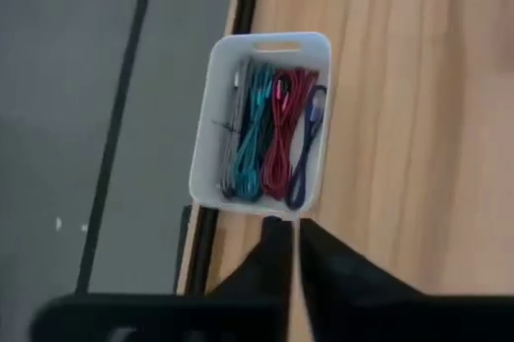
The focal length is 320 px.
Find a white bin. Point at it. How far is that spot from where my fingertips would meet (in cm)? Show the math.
Where the fingertips would meet: pixel (300, 236), depth ≈ 11.0 cm
White bin: pixel (236, 47), depth ≈ 36.9 cm
Ahead = object depth − fingertip depth = 36.9 − 11.0 = 25.9 cm
Right of the fingertips ≈ -5.0 cm
Down from the fingertips ≈ -17.3 cm
Total distance = √(ahead² + right² + down²) = √(25.9² + (-5.0)² + (-17.3)²) = 31.5 cm
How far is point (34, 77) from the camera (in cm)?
186.2
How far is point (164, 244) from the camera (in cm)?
140.0
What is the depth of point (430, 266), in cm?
33.8
